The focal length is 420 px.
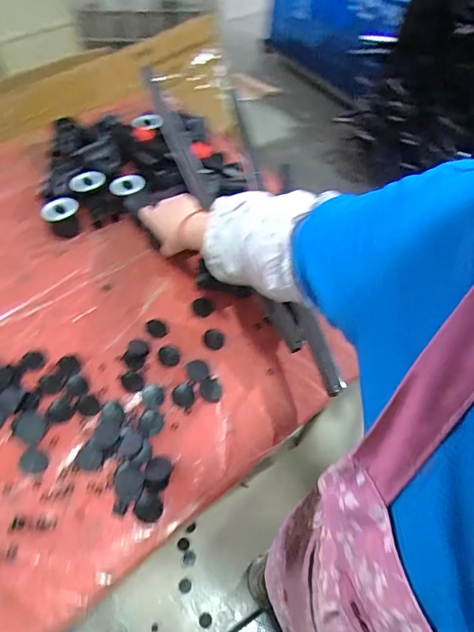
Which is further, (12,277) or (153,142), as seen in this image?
(153,142)

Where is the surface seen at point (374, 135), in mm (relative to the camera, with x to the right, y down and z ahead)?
(630, -827, 1930)

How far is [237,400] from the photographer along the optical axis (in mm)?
593

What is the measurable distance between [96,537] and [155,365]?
230 millimetres

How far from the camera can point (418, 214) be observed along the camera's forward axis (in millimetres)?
272

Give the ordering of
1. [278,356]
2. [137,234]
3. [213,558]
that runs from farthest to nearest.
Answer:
1. [213,558]
2. [137,234]
3. [278,356]

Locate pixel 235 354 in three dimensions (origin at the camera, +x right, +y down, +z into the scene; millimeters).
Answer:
(-2, 58, 635)

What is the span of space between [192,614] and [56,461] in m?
0.86

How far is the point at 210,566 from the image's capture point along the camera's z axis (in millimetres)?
1206

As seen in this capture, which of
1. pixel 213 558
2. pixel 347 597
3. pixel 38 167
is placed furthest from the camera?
pixel 213 558

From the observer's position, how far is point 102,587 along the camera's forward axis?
18.80 inches

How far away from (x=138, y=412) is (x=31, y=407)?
5.68 inches

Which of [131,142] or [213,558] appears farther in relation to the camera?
[213,558]

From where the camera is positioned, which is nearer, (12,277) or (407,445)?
(407,445)

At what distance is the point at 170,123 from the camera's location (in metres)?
0.86

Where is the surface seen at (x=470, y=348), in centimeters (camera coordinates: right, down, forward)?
(12.0, 1.7, 21.5)

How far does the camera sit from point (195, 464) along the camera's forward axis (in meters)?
0.54

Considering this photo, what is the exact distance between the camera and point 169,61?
1053 mm

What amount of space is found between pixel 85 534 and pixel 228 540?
87.3cm

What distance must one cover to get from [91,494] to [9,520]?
9.6 centimetres

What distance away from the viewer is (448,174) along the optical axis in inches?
10.39

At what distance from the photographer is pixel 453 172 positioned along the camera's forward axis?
26.3 centimetres

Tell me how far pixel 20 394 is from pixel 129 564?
26.7 cm
